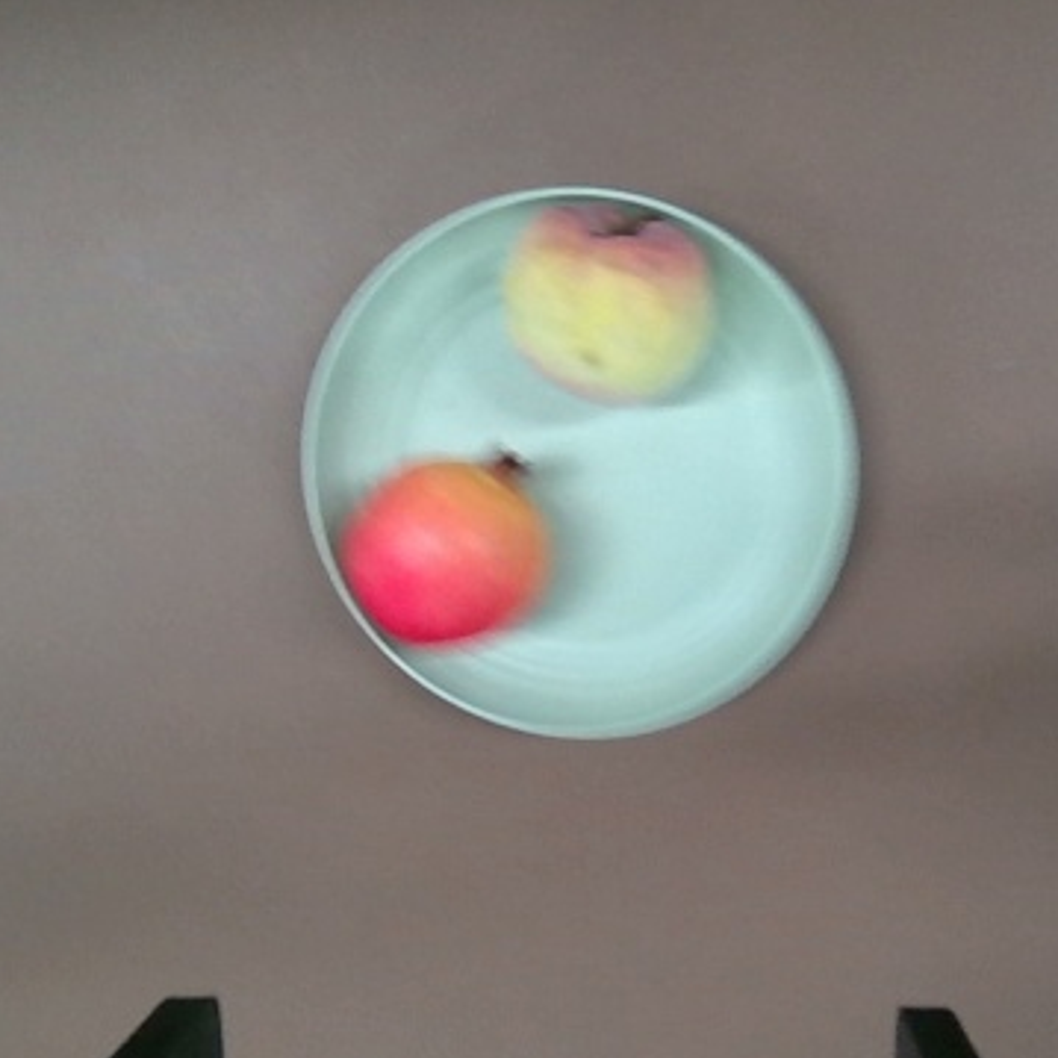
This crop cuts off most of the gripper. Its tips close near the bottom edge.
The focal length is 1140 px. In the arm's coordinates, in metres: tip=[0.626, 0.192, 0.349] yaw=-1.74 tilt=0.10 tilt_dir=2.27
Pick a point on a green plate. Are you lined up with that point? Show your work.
Green plate: at (711, 505)
Spot straight below the gripper: (660, 598)
Gap right in the picture ≈ 0.023 m
Gap up in the picture ≈ 0.042 m
Picture right, in the arm's axes = (cos(yaw), sin(yaw)) = (cos(-1.74), sin(-1.74)) = (-0.168, -0.986)
Picture up, in the arm's axes = (-sin(yaw), cos(yaw)) = (0.986, -0.168)
Move = gap right × picture right + gap up × picture up = 0.023 × (-0.168, -0.986) + 0.042 × (0.986, -0.168) = (0.038, -0.030) m
New position = tip + move = (0.626, 0.192) + (0.038, -0.030) = (0.664, 0.162) m
Length of the move = √(0.038² + (-0.030)²) = 0.048 m
Lined up (within 0.02 m)? 0.048 ≥ 0.02, so no
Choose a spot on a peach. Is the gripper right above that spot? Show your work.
Peach: at (611, 302)
Spot straight below the gripper: (660, 598)
Gap right in the picture ≈ -0.013 m
Gap up in the picture ≈ 0.123 m
Picture right, in the arm's axes = (cos(yaw), sin(yaw)) = (cos(-1.74), sin(-1.74)) = (-0.168, -0.986)
Picture up, in the arm's axes = (-sin(yaw), cos(yaw)) = (0.986, -0.168)
Move = gap right × picture right + gap up × picture up = -0.013 × (-0.168, -0.986) + 0.123 × (0.986, -0.168) = (0.123, -0.008) m
New position = tip + move = (0.626, 0.192) + (0.123, -0.008) = (0.749, 0.184) m
Length of the move = √(0.123² + (-0.008)²) = 0.123 m
Lined up (within 0.02 m)? 0.123 ≥ 0.02, so no
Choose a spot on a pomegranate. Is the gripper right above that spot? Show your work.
Pomegranate: at (446, 552)
Spot straight below the gripper: (660, 598)
Gap right in the picture ≈ -0.077 m
Gap up in the picture ≈ 0.033 m
Picture right, in the arm's axes = (cos(yaw), sin(yaw)) = (cos(-1.74), sin(-1.74)) = (-0.168, -0.986)
Picture up, in the arm's axes = (-sin(yaw), cos(yaw)) = (0.986, -0.168)
Move = gap right × picture right + gap up × picture up = -0.077 × (-0.168, -0.986) + 0.033 × (0.986, -0.168) = (0.045, 0.070) m
New position = tip + move = (0.626, 0.192) + (0.045, 0.070) = (0.671, 0.262) m
Length of the move = √(0.045² + 0.070²) = 0.083 m
Lined up (within 0.02 m)? 0.083 ≥ 0.02, so no
